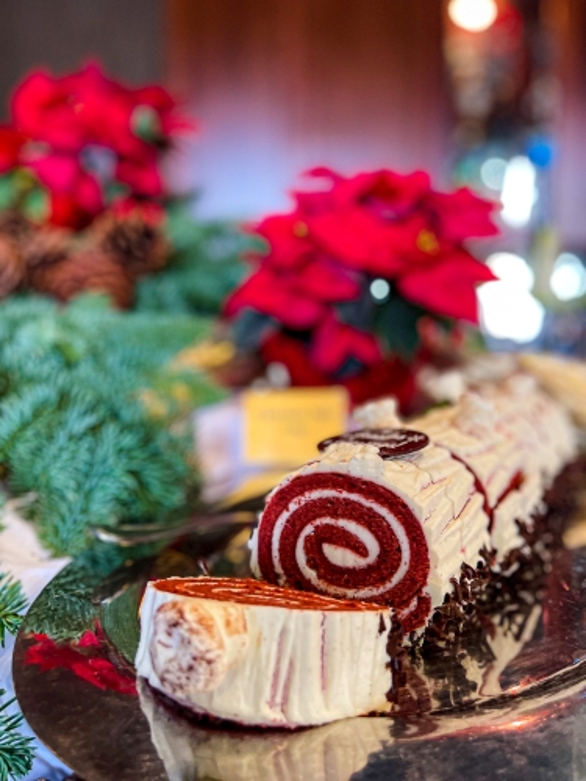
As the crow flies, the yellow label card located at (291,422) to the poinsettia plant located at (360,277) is 5 inches.
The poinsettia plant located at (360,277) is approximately 9 inches in width.
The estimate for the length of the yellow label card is 4 inches.
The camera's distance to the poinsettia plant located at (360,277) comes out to 43 inches.
